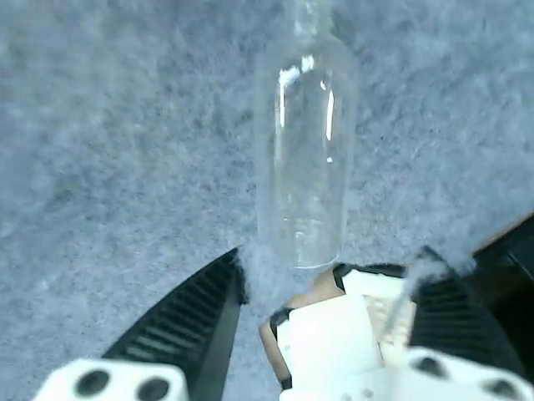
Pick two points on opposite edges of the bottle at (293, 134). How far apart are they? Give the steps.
Real span: about 4.8 cm
Endpoints: (254, 134), (354, 134)
Span in pixels = 354 - 254 = 100 px
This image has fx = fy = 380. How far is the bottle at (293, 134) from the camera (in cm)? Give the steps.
Depth = focal length * real span / span in pixels = 380 * 4.8 / 100 = 18.2 cm
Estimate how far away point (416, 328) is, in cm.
8.8
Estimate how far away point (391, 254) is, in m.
0.21
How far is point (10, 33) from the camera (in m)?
0.17
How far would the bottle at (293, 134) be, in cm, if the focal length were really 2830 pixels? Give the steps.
Depth = focal length * real span / span in pixels = 2830 * 4.8 / 100 = 135.8 cm
